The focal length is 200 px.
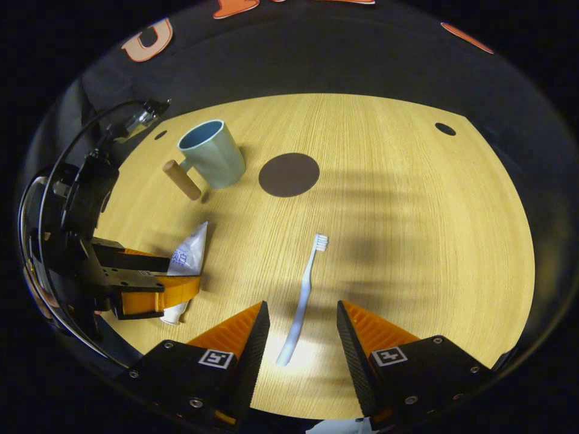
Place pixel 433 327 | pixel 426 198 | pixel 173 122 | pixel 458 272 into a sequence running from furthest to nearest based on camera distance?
pixel 173 122, pixel 426 198, pixel 458 272, pixel 433 327

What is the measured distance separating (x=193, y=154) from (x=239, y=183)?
0.296ft

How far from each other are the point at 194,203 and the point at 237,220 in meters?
0.093

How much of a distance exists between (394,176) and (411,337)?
0.233 meters

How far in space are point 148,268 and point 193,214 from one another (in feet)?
0.381

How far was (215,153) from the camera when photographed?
223 millimetres

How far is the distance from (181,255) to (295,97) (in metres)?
0.474

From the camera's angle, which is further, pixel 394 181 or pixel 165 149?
pixel 165 149

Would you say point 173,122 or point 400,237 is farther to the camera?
point 173,122

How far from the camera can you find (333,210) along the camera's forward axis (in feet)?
0.757

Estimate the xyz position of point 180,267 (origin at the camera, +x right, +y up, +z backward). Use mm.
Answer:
(-129, -66, -196)

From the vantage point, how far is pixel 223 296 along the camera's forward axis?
200mm

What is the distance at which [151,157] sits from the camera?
41.5cm

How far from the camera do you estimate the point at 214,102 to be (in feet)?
1.608

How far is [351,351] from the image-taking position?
0.251 feet

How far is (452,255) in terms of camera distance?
0.168m

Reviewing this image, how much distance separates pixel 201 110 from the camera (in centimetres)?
51.1

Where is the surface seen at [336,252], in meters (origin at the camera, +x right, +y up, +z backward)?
(0.050, -0.044, -0.203)

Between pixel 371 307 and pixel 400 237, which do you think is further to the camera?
pixel 400 237

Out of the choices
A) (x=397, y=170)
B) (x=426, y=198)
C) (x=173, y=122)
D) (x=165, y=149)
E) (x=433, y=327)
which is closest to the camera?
(x=433, y=327)

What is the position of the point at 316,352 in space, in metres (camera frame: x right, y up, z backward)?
(0.025, -0.157, -0.150)

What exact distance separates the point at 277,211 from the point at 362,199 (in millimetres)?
108

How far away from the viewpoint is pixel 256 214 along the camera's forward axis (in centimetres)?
24.7
